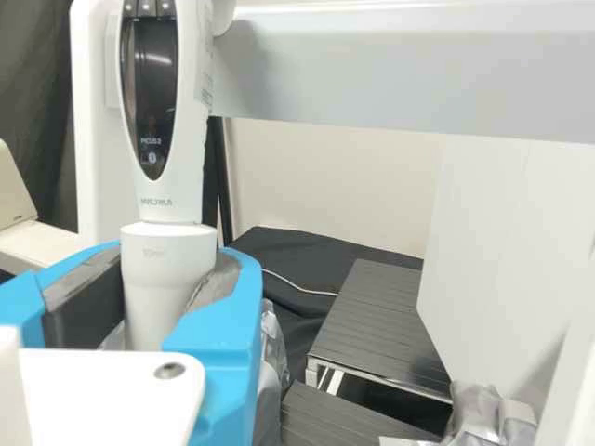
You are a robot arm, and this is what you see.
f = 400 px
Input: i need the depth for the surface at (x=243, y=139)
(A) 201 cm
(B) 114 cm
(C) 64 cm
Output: (B)
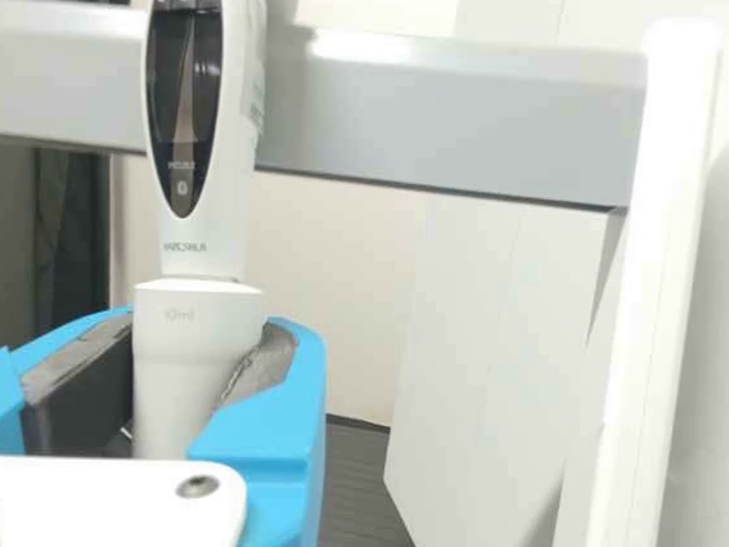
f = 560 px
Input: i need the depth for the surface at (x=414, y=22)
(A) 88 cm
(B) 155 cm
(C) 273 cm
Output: (A)
